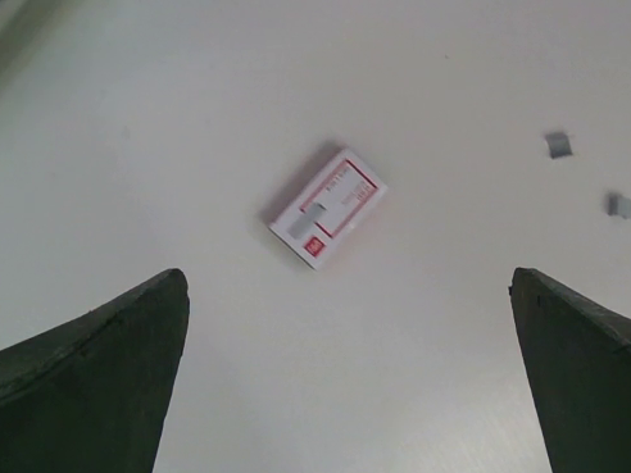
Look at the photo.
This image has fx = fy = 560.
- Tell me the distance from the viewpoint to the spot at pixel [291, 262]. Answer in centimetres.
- Around 34.2 centimetres.
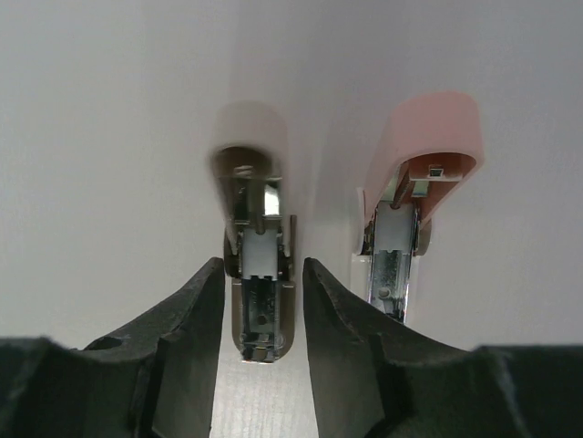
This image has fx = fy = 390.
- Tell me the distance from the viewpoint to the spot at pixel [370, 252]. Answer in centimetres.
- Around 15.7 centimetres.
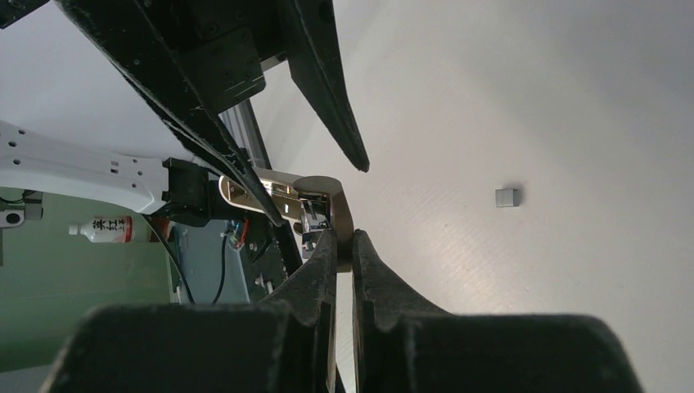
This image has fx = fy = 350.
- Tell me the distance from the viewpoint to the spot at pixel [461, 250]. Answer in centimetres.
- Around 27.8 centimetres.
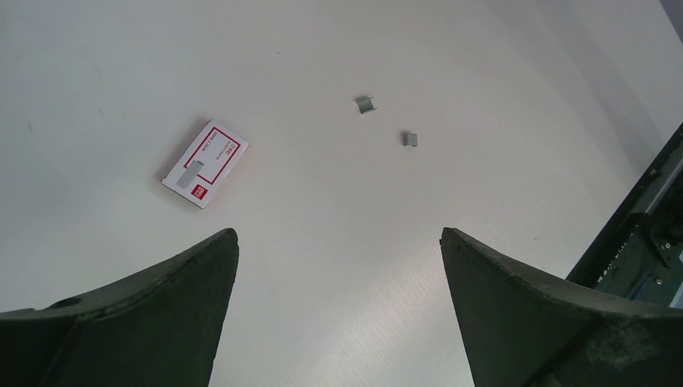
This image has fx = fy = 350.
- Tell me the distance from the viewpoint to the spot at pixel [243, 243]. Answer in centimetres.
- Around 30.4 centimetres.
